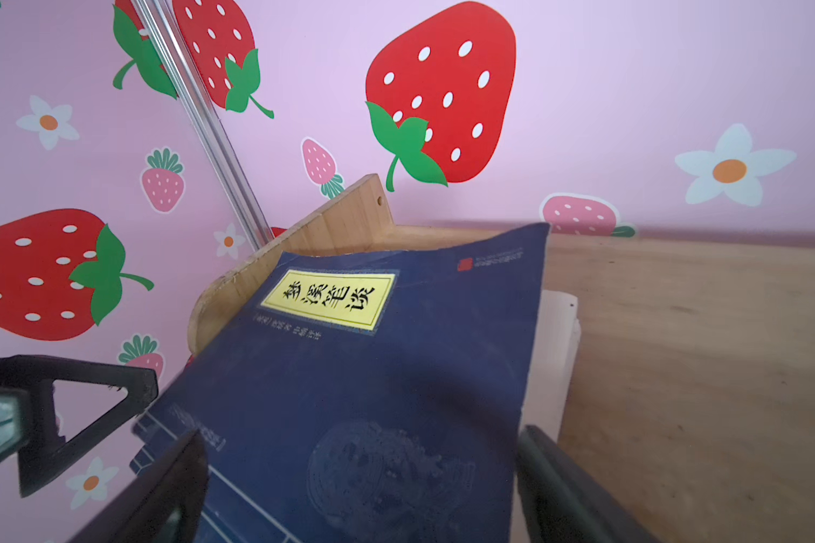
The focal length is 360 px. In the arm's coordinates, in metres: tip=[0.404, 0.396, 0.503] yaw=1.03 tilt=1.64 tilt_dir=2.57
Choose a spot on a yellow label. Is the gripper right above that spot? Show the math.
Yellow label: pixel (343, 299)
Spot straight below the gripper: (390, 527)
Gap right in the picture ~ -0.013 m
Gap up in the picture ~ 0.103 m
Picture right, in the arm's axes = (cos(yaw), sin(yaw)) = (cos(1.03), sin(1.03)) = (0.515, 0.857)
Picture up, in the arm's axes = (-sin(yaw), cos(yaw)) = (-0.857, 0.515)
Move = gap right * picture right + gap up * picture up = -0.013 * (0.515, 0.857) + 0.103 * (-0.857, 0.515) = (-0.095, 0.042) m
Target = tip + move = (0.404, 0.396) + (-0.095, 0.042) = (0.309, 0.438) m
Distance to move = sqrt((-0.095)**2 + 0.042**2) = 0.104 m
Lined up (within 0.02 m)? 0.104 >= 0.02, so no
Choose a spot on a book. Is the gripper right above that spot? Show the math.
Book: pixel (351, 396)
Spot straight below the gripper: (390, 527)
Gap right in the picture ~ -0.011 m
Gap up in the picture ~ 0.048 m
Picture right, in the arm's axes = (cos(yaw), sin(yaw)) = (cos(1.03), sin(1.03)) = (0.515, 0.857)
Picture up, in the arm's axes = (-sin(yaw), cos(yaw)) = (-0.857, 0.515)
Move = gap right * picture right + gap up * picture up = -0.011 * (0.515, 0.857) + 0.048 * (-0.857, 0.515) = (-0.047, 0.015) m
Target = tip + move = (0.404, 0.396) + (-0.047, 0.015) = (0.357, 0.411) m
Distance to move = sqrt((-0.047)**2 + 0.015**2) = 0.049 m
Lined up (within 0.02 m)? 0.049 >= 0.02, so no
